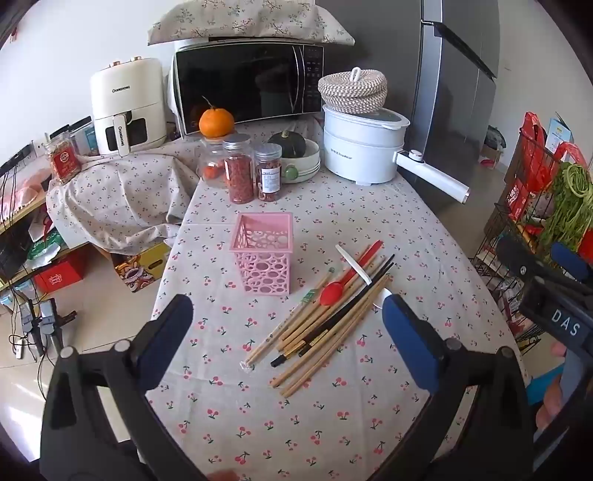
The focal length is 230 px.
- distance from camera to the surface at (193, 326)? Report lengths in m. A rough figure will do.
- 0.29 m
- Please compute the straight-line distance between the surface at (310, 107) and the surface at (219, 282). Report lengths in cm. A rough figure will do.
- 61 cm
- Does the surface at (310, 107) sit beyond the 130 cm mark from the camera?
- no
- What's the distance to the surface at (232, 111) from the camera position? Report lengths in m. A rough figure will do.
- 0.57 m
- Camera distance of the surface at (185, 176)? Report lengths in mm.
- 616 mm
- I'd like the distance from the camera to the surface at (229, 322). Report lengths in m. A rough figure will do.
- 0.30 m
